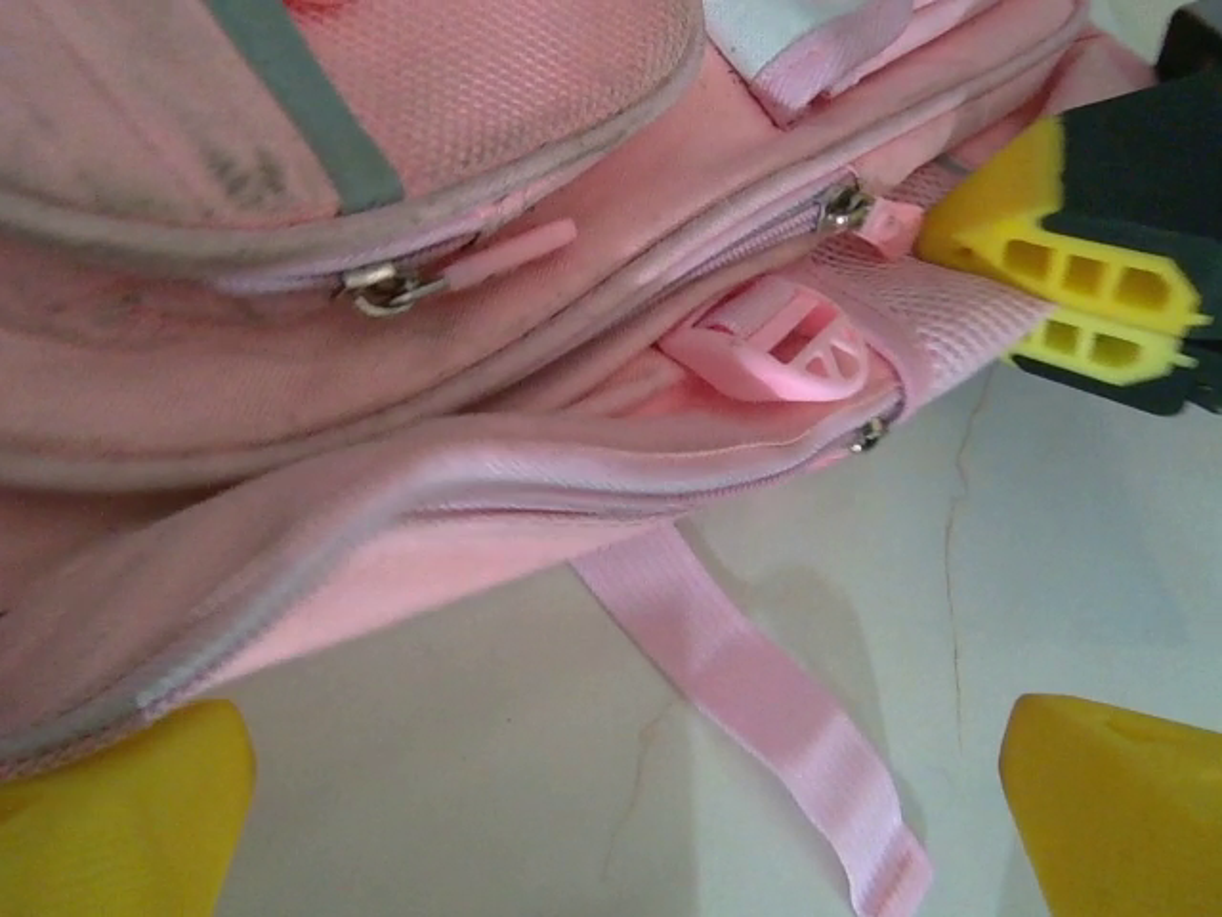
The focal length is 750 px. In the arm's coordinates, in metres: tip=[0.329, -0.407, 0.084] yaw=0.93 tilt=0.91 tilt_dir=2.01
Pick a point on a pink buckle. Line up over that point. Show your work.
Pink buckle: at (774, 354)
Where the gripper would land: (459, 727)
Gap right in the picture ~ 0.040 m
Gap up in the picture ~ 0.067 m
Picture right, in the arm's axes = (cos(yaw), sin(yaw)) = (cos(0.93), sin(0.93)) = (0.598, 0.802)
Picture up, in the arm's axes = (-sin(yaw), cos(yaw)) = (-0.802, 0.598)
Move = gap right * picture right + gap up * picture up = 0.040 * (0.598, 0.802) + 0.067 * (-0.802, 0.598) = (-0.030, 0.072) m
New position = tip + move = (0.329, -0.407) + (-0.030, 0.072) = (0.299, -0.335) m
Distance to move = sqrt((-0.030)**2 + 0.072**2) = 0.078 m
Lined up to begin with (within 0.02 m)? 0.078 >= 0.02, so no
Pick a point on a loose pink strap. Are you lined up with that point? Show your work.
Loose pink strap: at (755, 698)
Where the gripper would land: (459, 727)
Gap right in the picture ~ 0.072 m
Gap up in the picture ~ 0.006 m
Picture right, in the arm's axes = (cos(yaw), sin(yaw)) = (cos(0.93), sin(0.93)) = (0.598, 0.802)
Picture up, in the arm's axes = (-sin(yaw), cos(yaw)) = (-0.802, 0.598)
Move = gap right * picture right + gap up * picture up = 0.072 * (0.598, 0.802) + 0.006 * (-0.802, 0.598) = (0.038, 0.061) m
New position = tip + move = (0.329, -0.407) + (0.038, 0.061) = (0.367, -0.346) m
Distance to move = sqrt(0.038**2 + 0.061**2) = 0.072 m
Lined up (within 0.02 m)? 0.072 >= 0.02, so no
